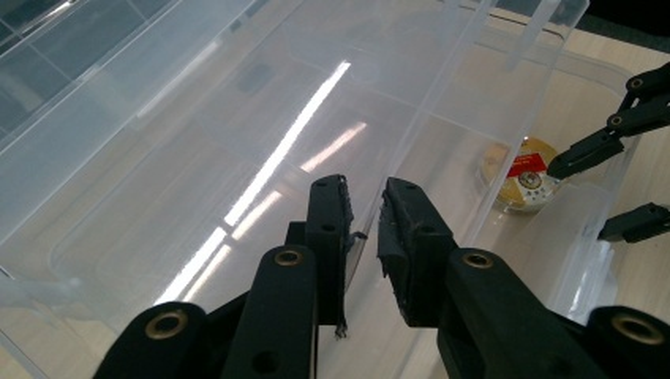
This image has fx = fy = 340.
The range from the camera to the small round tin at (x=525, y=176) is 28.7 cm.
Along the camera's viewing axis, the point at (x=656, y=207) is 18.7 cm out.
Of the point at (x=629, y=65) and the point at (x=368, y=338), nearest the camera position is the point at (x=368, y=338).
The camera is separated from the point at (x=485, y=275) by 6.6 cm.
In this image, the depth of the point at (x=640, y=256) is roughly 27.6 cm.
